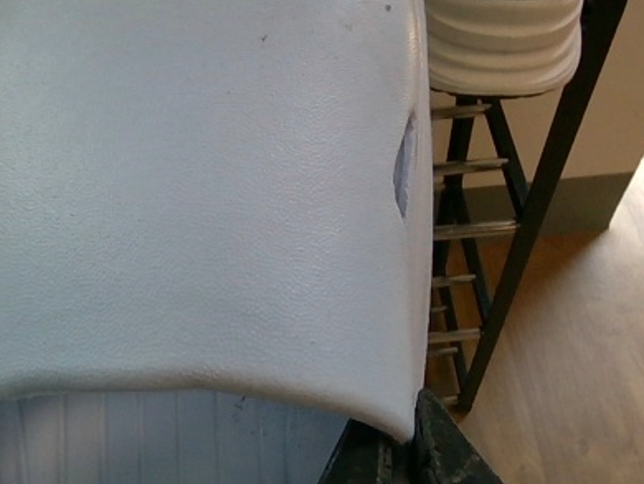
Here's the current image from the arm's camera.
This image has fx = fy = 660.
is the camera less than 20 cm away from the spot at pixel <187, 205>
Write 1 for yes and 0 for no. 1
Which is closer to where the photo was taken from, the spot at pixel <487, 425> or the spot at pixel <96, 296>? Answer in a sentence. Out of the spot at pixel <487, 425> and the spot at pixel <96, 296>, closest to the camera is the spot at pixel <96, 296>.
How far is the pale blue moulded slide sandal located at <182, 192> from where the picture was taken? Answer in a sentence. The pale blue moulded slide sandal located at <182, 192> sits 8.7 cm from the camera.
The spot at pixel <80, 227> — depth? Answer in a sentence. Looking through the camera, the spot at pixel <80, 227> is about 8.6 cm away.
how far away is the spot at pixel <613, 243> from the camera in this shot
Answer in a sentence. The spot at pixel <613, 243> has a depth from the camera of 79.6 cm.
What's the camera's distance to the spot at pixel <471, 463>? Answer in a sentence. The camera sees the spot at pixel <471, 463> at a depth of 7.6 cm.
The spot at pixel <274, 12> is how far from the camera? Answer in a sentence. The spot at pixel <274, 12> lies at roughly 10.1 cm from the camera.
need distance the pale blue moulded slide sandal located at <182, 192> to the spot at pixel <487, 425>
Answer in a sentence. The Euclidean distance from the pale blue moulded slide sandal located at <182, 192> to the spot at pixel <487, 425> measures 63.6 cm.
